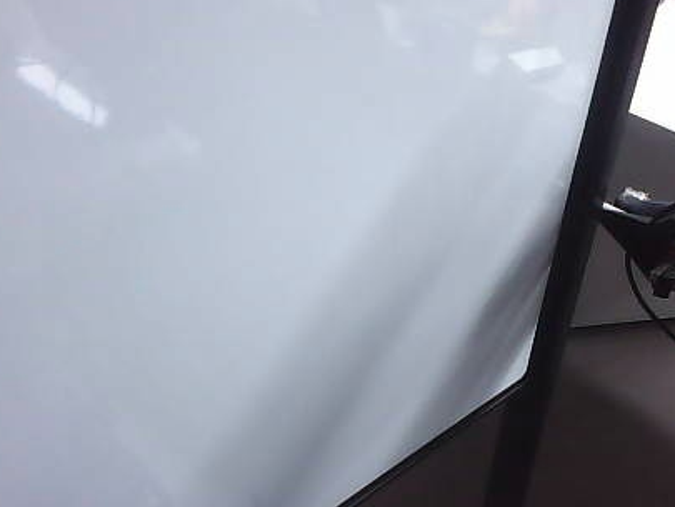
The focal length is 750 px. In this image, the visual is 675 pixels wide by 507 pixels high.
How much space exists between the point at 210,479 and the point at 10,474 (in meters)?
0.132

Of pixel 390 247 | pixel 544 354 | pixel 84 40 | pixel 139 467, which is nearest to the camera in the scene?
pixel 84 40

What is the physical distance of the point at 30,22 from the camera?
28.5 centimetres

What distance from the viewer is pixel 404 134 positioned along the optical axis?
0.444m

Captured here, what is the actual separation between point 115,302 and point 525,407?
0.529 metres

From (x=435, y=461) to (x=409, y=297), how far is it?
111.5 centimetres

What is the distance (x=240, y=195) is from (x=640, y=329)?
5.749ft

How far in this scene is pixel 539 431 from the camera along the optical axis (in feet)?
2.587

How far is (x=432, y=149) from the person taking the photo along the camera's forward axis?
469mm

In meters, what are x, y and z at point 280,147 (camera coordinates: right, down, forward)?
(-0.029, -0.054, 0.388)

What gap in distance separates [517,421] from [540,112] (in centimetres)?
39.2

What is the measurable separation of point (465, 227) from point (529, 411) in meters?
0.325

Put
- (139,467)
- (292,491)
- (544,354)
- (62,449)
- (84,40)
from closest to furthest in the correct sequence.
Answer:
(84,40), (62,449), (139,467), (292,491), (544,354)

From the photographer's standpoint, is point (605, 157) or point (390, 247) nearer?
point (390, 247)

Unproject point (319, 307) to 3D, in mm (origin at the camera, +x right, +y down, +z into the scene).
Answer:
(-11, 33, 466)

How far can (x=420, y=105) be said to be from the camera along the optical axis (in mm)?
444

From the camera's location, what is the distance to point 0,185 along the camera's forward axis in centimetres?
30.5

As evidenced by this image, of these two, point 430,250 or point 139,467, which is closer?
point 139,467

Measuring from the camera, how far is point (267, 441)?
49.4 centimetres

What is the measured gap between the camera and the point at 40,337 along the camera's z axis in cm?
34.8

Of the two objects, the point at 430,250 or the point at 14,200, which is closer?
the point at 14,200

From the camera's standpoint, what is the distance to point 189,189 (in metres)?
0.363

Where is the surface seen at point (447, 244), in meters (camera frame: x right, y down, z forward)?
(0.078, -0.007, 0.529)
